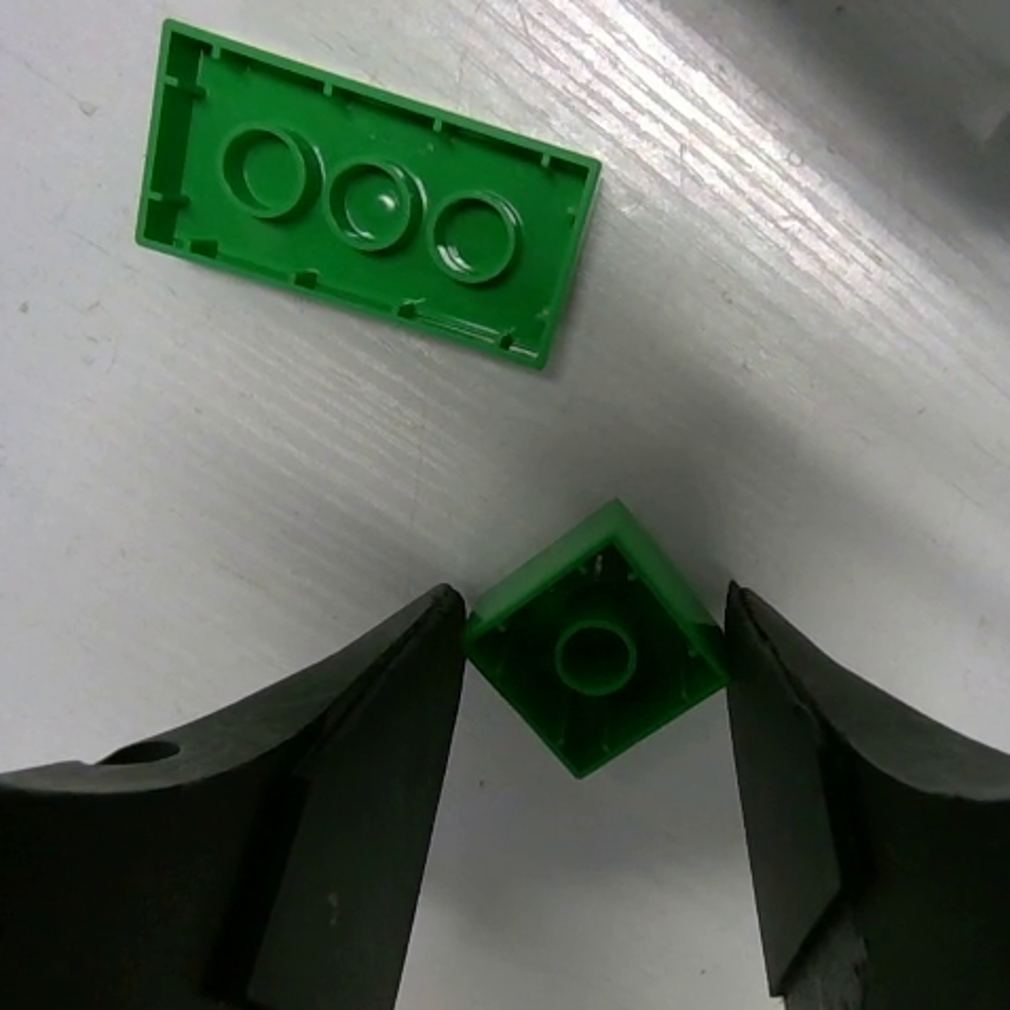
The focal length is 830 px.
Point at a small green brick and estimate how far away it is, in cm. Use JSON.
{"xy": [596, 641], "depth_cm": 13.8}
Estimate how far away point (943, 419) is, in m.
0.141
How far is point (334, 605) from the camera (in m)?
0.153
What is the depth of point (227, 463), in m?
0.146
